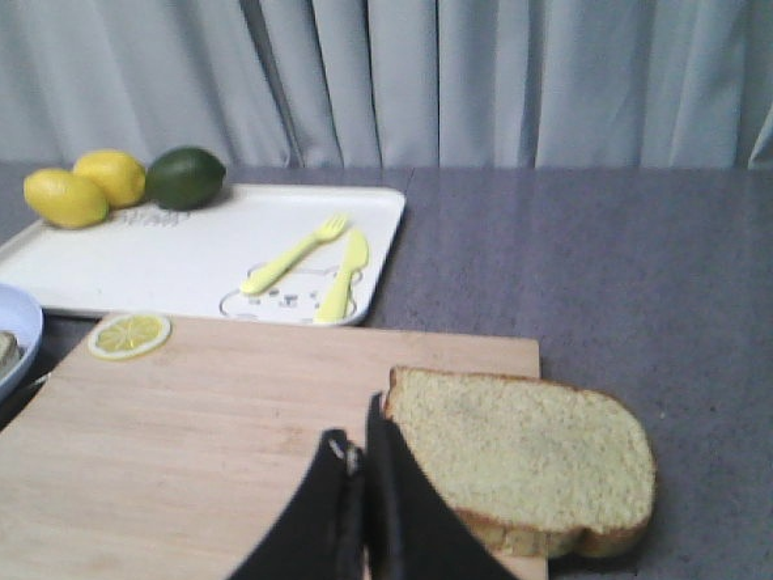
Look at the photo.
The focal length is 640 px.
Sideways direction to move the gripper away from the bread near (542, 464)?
Left.
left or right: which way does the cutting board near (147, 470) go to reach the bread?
Right.
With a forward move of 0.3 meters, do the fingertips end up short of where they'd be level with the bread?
No.
